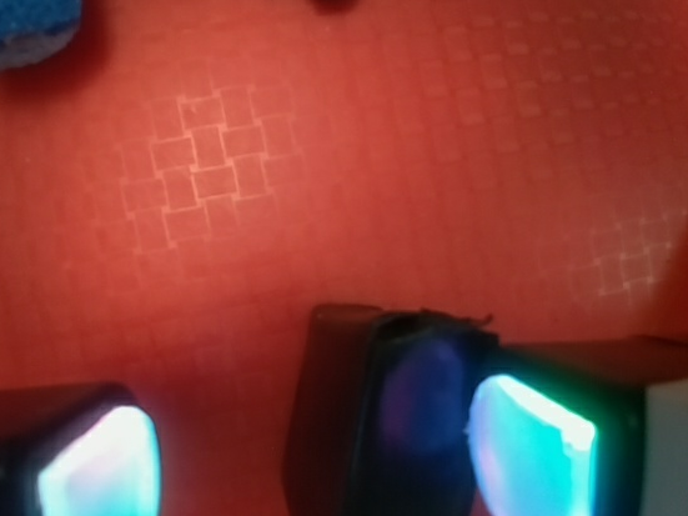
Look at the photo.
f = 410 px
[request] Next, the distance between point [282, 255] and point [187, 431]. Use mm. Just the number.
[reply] 51
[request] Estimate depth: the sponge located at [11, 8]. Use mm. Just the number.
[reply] 75
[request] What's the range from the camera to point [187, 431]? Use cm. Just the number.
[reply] 10.0
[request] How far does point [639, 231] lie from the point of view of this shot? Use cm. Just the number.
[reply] 11.9
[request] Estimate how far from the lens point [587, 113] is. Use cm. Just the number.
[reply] 11.5
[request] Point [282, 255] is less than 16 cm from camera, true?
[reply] yes
